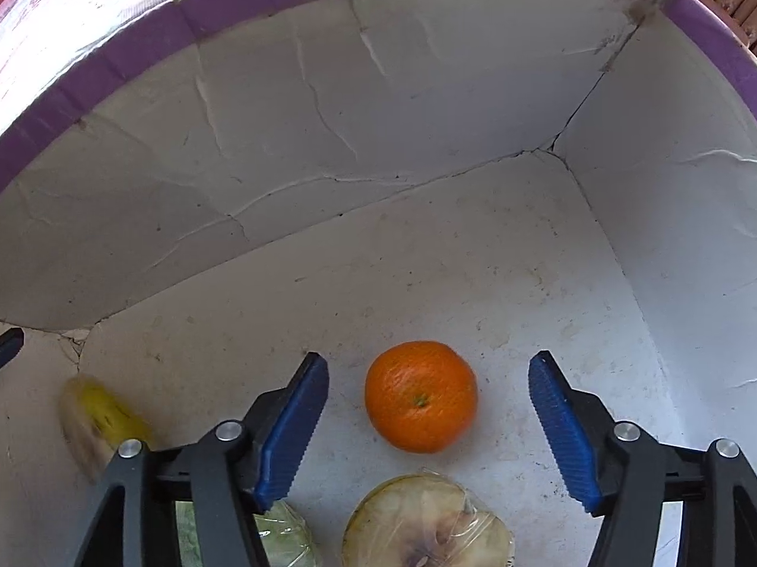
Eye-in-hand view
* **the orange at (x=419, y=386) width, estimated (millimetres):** 38
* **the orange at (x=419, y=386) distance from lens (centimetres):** 11.5
